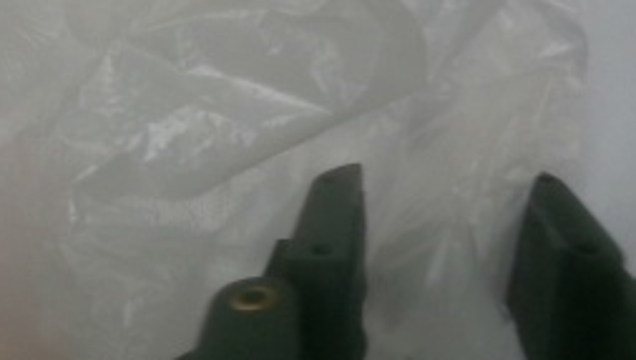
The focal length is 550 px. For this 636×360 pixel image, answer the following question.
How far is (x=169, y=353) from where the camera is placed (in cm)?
9.7

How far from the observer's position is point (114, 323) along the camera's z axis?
0.325 ft

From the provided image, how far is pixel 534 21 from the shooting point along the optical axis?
12.7 cm

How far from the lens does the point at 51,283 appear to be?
0.339 ft

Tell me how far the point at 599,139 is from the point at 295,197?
0.245 feet

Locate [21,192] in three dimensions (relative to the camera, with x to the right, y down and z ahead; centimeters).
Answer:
(-5.8, 0.2, 11.5)

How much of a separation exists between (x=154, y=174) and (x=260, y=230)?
1.02 inches

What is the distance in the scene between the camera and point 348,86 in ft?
0.40

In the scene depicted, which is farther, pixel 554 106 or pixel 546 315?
pixel 554 106

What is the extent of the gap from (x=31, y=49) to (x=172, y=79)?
38 millimetres

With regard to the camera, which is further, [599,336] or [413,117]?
[413,117]

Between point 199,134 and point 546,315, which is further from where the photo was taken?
point 199,134

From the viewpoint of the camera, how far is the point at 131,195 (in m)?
0.11

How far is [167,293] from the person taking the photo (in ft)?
0.33

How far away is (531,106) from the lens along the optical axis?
11.2 cm

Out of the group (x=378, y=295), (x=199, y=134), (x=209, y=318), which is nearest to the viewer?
(x=209, y=318)

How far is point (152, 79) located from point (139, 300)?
53mm

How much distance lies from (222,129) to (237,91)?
1.1cm

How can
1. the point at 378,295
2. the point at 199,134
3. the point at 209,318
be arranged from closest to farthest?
the point at 209,318 < the point at 378,295 < the point at 199,134

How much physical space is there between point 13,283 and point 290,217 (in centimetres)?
5.0

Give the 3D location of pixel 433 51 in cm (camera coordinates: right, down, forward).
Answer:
(2.7, -3.0, 12.3)

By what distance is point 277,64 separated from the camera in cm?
12.8

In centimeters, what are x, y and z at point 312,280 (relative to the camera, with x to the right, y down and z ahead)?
(0.0, 1.4, 7.6)
